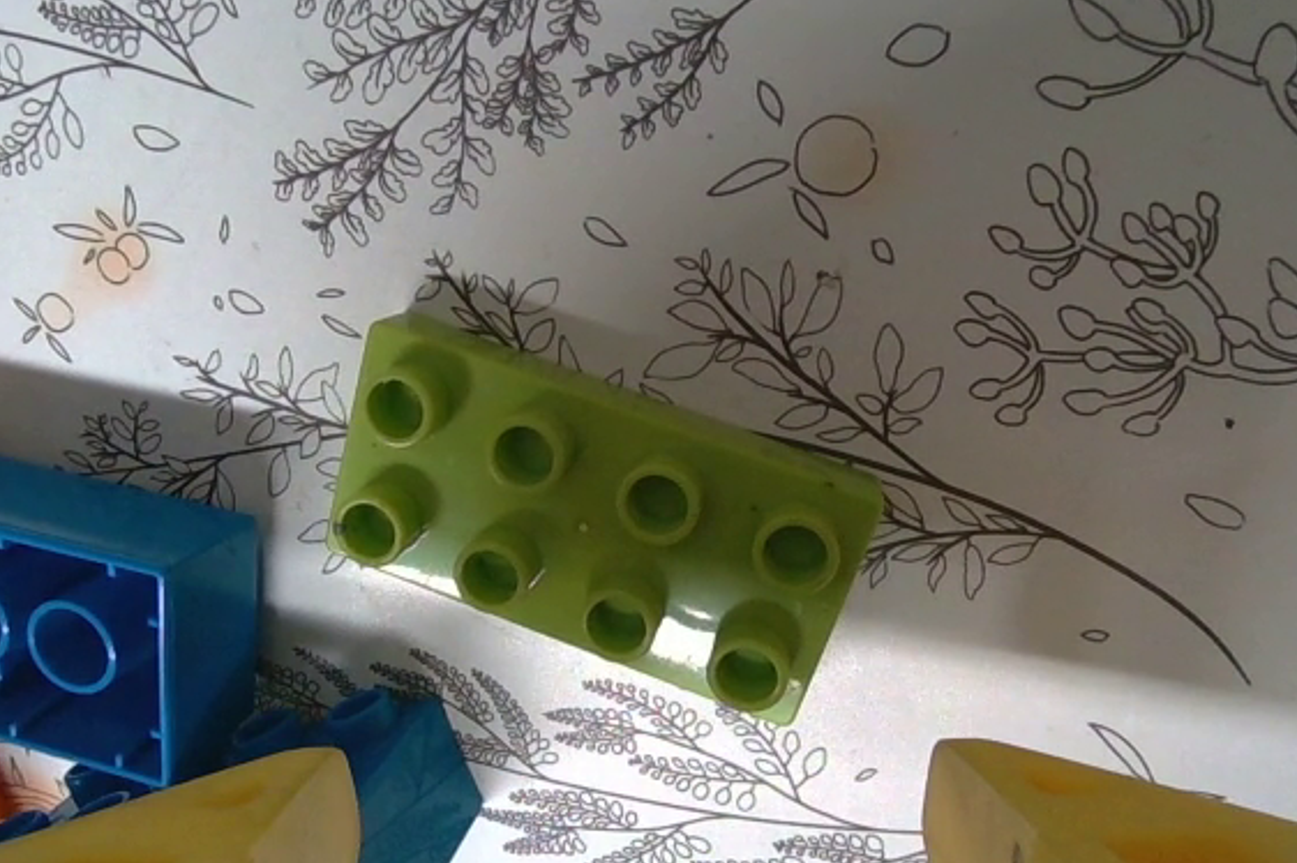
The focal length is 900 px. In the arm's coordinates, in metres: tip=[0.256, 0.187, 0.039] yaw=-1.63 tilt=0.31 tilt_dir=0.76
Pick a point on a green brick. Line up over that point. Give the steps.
Green brick: pixel (601, 513)
Going straight down, the gripper lands at: (674, 693)
Gap right in the picture ≈ -0.008 m
Gap up in the picture ≈ 0.025 m
Picture right, in the arm's axes = (cos(yaw), sin(yaw)) = (cos(-1.63), sin(-1.63)) = (-0.059, -0.998)
Picture up, in the arm's axes = (-sin(yaw), cos(yaw)) = (0.998, -0.059)
Move = gap right · picture right + gap up · picture up = -0.008 · (-0.059, -0.998) + 0.025 · (0.998, -0.059) = (0.025, 0.007) m
Goal = tip + move = (0.256, 0.187) + (0.025, 0.007) = (0.281, 0.194) m
Distance to move = √(0.025² + 0.007²) = 0.026 m
Already lined up (within 0.02 m)? 0.026 ≥ 0.02, so no
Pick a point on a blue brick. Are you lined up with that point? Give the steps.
Blue brick: pixel (47, 605)
Going straight down, the gripper lands at: (674, 693)
Gap right in the picture ≈ -0.078 m
Gap up in the picture ≈ 0.011 m
Picture right, in the arm's axes = (cos(yaw), sin(yaw)) = (cos(-1.63), sin(-1.63)) = (-0.059, -0.998)
Picture up, in the arm's axes = (-sin(yaw), cos(yaw)) = (0.998, -0.059)
Move = gap right · picture right + gap up · picture up = -0.078 · (-0.059, -0.998) + 0.011 · (0.998, -0.059) = (0.016, 0.077) m
Goal = tip + move = (0.256, 0.187) + (0.016, 0.077) = (0.272, 0.264) m
Distance to move = √(0.016² + 0.077²) = 0.079 m
Lined up (within 0.02 m)? 0.079 ≥ 0.02, so no
